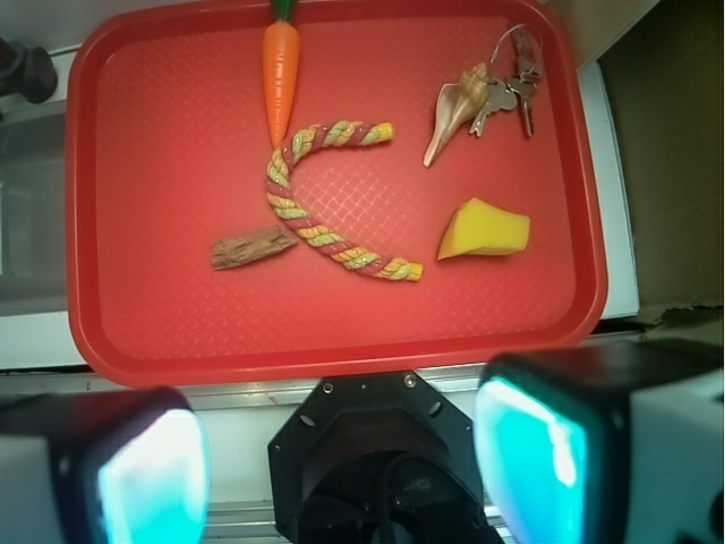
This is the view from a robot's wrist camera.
Prompt: For this image, determine the depth of the spot at pixel (291, 108). Give it in centimetres. Roughly is fine. Just the number.
Response: 29

Prompt: How far away from the viewer does the carrot at (280, 71) sit, in centimetres? Roughly is fine. Just the number.
Response: 27

Prompt: Is the gap between the camera and the red tray at (114, 329) smaller than 40cm? Answer yes or no.
Response: yes

Prompt: Does the spot at pixel (267, 110) sit beyond the 10cm mark from the camera? Answer yes or no.
Response: yes

Prompt: Tell me how far into the scene the spot at pixel (469, 187) sits, measured from the camera. Give it in centimetres. Roughly is fine. Just the number.
Response: 29

Prompt: How long would a straight line from the red tray at (114, 329) to the carrot at (280, 71) be, in centimetres? Roughly is fine. Just the number.
Response: 23

